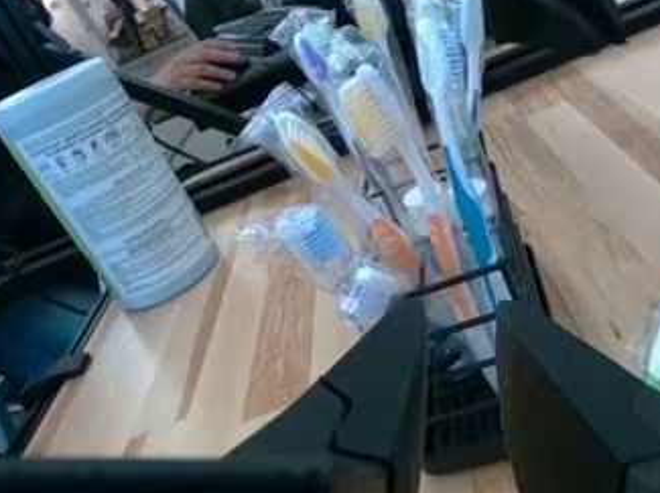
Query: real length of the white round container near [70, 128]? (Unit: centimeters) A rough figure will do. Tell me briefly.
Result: close to 21 centimeters
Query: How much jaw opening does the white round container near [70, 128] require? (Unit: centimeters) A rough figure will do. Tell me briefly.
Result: Roughly 10 centimeters.
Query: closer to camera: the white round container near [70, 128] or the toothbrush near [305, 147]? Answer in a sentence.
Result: That would be the toothbrush.
